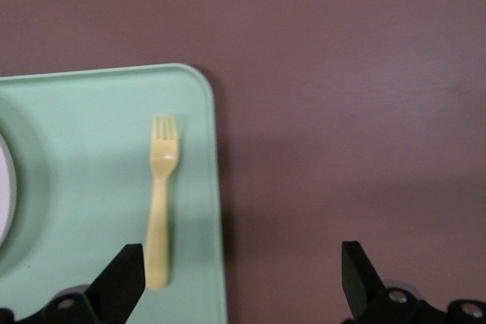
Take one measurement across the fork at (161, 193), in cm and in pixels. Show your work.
Actual size ≈ 15.6 cm
Edges: (157, 290), (166, 115)
Apparent size = √((166 - 157)² + (290 - 115)²) = 175 px
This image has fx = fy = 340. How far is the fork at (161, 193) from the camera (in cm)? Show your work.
Depth = focal length · actual size / apparent size = 340 · 15.6 / 175 = 30.3 cm
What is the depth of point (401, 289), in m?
0.105
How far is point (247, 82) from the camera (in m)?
0.294
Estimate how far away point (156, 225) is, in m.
0.298
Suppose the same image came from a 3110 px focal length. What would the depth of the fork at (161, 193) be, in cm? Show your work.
Depth = focal length · actual size / apparent size = 3110 · 15.6 / 175 = 277.2 cm
